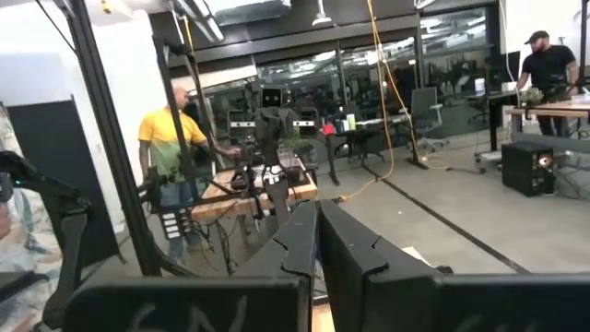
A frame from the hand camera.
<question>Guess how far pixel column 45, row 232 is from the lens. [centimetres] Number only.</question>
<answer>273.7</answer>
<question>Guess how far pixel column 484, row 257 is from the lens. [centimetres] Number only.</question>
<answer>226.3</answer>
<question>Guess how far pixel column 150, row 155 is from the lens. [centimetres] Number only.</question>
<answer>271.1</answer>
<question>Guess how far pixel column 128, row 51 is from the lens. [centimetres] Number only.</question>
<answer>345.3</answer>
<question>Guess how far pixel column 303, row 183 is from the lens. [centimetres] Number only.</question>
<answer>199.4</answer>
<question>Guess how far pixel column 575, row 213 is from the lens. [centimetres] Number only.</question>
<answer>265.4</answer>
